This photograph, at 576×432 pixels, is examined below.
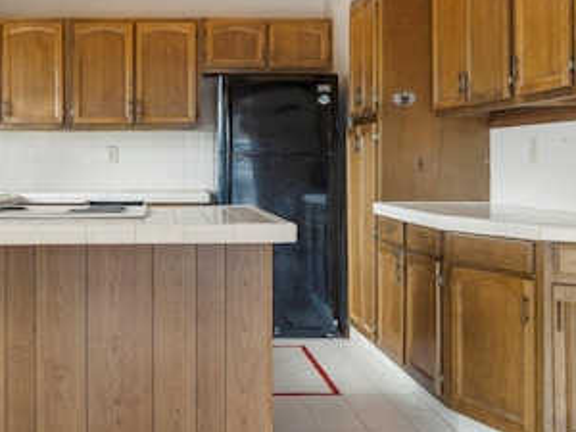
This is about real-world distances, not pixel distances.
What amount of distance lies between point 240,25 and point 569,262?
2.69m

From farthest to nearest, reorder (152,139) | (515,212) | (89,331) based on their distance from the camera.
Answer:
1. (152,139)
2. (515,212)
3. (89,331)

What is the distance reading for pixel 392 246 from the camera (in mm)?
3675

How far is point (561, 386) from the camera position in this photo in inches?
105

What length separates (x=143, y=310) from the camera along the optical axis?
92.9 inches

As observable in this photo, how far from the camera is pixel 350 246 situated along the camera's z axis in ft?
14.7

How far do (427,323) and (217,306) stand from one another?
124 cm

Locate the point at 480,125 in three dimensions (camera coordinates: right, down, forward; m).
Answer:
(1.05, -0.51, 3.93)

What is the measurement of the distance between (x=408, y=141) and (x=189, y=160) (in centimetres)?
170

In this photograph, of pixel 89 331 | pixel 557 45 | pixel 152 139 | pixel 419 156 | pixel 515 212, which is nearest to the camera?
pixel 89 331

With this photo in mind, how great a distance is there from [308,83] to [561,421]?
7.96 feet

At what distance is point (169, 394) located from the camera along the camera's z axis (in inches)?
94.4

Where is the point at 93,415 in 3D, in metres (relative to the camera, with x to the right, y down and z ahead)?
(-0.68, 0.69, 2.36)

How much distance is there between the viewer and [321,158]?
4398mm

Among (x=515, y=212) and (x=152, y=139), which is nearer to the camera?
(x=515, y=212)

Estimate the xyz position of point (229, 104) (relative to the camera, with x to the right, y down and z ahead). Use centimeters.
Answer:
(-37, -71, 428)

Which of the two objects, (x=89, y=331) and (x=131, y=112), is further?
(x=131, y=112)

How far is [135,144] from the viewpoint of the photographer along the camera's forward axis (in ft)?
15.8

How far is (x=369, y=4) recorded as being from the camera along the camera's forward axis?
3964mm

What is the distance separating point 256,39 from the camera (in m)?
4.54

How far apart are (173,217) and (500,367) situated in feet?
4.63

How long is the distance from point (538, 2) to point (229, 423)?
204cm

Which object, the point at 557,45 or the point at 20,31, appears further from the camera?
the point at 20,31
